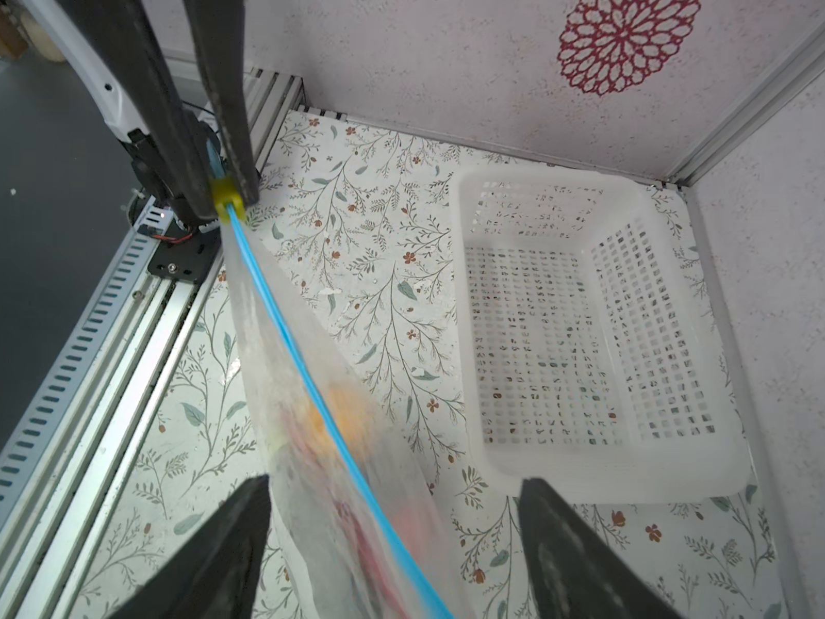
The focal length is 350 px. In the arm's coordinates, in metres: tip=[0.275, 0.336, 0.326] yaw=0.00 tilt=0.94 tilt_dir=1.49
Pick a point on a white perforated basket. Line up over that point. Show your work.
White perforated basket: at (590, 372)
Spot straight below the gripper: (360, 488)
Offset right in the picture ≈ 0.292 m
Offset up in the picture ≈ 0.123 m
Picture right, in the arm's axes = (cos(yaw), sin(yaw)) = (cos(0.00), sin(0.00)) = (1.000, 0.000)
Picture up, in the arm's axes = (-sin(yaw), cos(yaw)) = (0.000, 1.000)
Move = offset right × picture right + offset up × picture up = 0.292 × (1.000, 0.000) + 0.123 × (0.000, 1.000) = (0.292, 0.123) m
New position = tip + move = (0.275, 0.336) + (0.292, 0.123) = (0.567, 0.459) m
Distance to move = √(0.292² + 0.123²) = 0.317 m
Lined up to begin with (within 0.02 m)? 0.317 ≥ 0.02, so no
